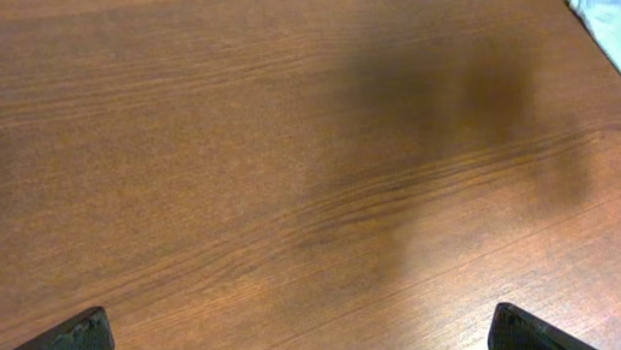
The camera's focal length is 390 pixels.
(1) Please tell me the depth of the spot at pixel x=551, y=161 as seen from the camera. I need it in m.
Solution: 0.459 m.
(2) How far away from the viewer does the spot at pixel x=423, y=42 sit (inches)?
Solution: 18.3 in.
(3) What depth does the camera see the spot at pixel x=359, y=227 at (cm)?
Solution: 36.0 cm.
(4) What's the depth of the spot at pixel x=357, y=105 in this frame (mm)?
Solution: 406 mm.
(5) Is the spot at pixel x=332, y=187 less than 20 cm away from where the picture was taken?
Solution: Nope.
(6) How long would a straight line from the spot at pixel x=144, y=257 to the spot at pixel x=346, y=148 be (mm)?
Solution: 206 mm.
